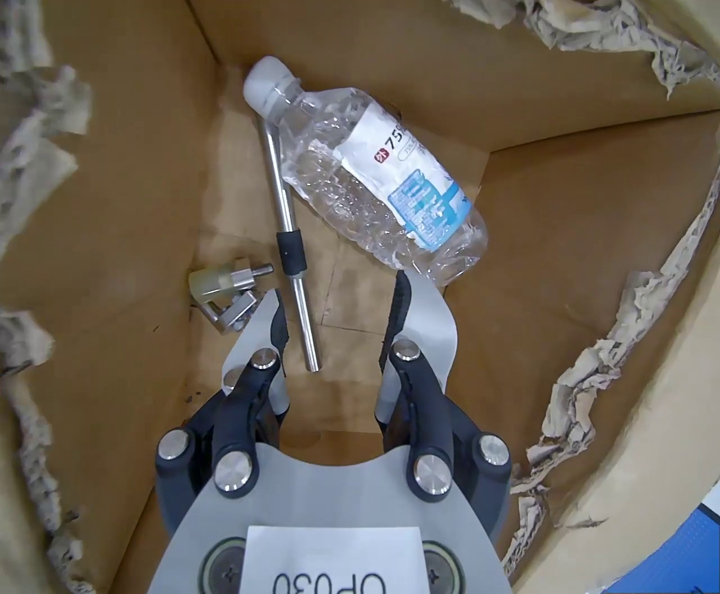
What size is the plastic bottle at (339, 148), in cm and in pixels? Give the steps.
True span ≈ 18.6 cm
Edge pixels: (255, 64), (463, 272)
Apparent span = √((463 − 255)² + (272 − 64)²) = 294 px
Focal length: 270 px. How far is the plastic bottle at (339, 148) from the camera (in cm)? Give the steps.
Distance from the camera = focal length × true span ÷ apparent span = 270 × 18.6 ÷ 294 = 17.1 cm
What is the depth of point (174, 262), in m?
0.164
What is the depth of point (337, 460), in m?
0.249
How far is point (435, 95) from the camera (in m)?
0.157
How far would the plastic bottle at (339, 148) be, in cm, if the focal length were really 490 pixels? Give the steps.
Distance from the camera = focal length × true span ÷ apparent span = 490 × 18.6 ÷ 294 = 31.0 cm
